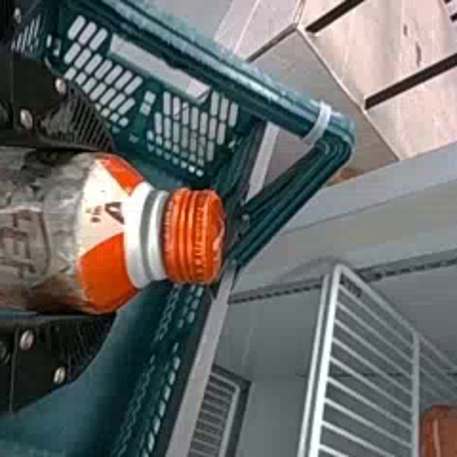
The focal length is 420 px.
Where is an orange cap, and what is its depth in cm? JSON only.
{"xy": [195, 212], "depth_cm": 16.0}
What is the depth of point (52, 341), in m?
0.140
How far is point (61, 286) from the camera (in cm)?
15.5
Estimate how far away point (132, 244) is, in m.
0.157
